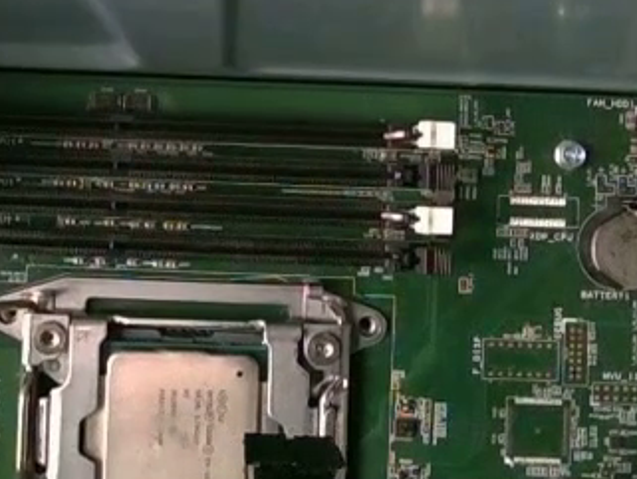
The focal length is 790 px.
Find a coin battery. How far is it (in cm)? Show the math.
Pixel: (628, 243)
Edges: (614, 286), (636, 199)
Apparent size = sqrt((636 - 614)**2 + (286 - 199)**2) = 90 px
Actual size ~ 2.3 cm
Depth = focal length * actual size / apparent size = 790 * 2.3 / 90 = 20.2 cm
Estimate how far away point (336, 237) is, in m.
0.204
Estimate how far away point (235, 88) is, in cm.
20.7
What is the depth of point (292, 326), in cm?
19.8
